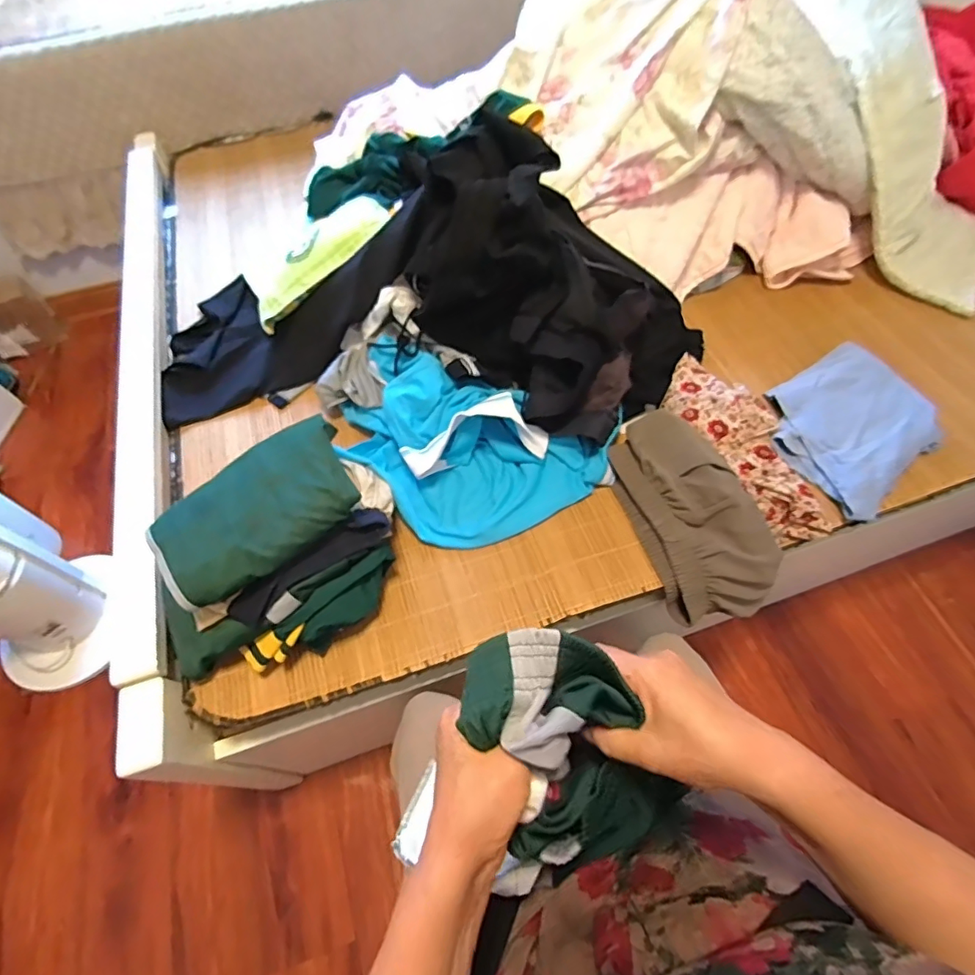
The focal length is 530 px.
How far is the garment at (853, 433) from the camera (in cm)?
84.3
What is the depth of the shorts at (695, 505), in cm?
79.3
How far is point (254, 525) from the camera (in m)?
0.620
